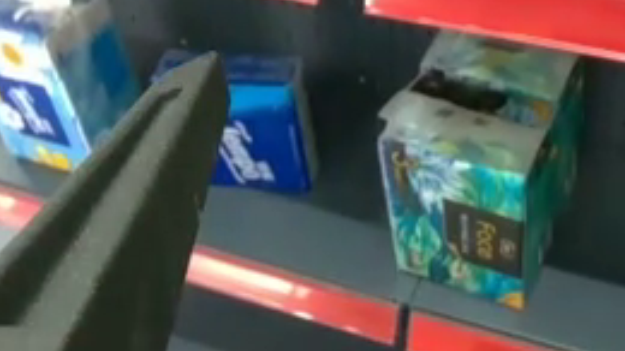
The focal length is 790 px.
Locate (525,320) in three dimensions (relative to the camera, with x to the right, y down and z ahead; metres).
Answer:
(0.216, 0.150, 0.790)

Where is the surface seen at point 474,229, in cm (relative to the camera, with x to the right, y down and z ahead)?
(15.6, 5.3, 75.2)

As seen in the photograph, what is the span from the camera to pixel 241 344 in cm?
127.5

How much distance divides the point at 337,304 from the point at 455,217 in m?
0.22

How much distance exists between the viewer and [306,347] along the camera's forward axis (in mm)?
1258

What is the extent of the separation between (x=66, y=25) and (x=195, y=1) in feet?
0.85

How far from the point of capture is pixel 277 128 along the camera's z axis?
96.6cm

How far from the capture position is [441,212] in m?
0.76

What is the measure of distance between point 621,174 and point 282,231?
41.1 centimetres

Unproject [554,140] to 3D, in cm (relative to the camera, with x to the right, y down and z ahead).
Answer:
(22.9, -3.2, 72.4)

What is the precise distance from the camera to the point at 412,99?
73.4 centimetres

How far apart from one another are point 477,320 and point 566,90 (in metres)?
0.26

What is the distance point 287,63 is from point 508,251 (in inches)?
14.58

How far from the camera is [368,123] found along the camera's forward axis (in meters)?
1.06

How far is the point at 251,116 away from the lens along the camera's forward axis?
962 millimetres

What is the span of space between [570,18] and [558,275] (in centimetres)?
42.1

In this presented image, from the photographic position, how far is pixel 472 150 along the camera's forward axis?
0.69 m

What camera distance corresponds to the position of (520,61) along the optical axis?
0.74 meters
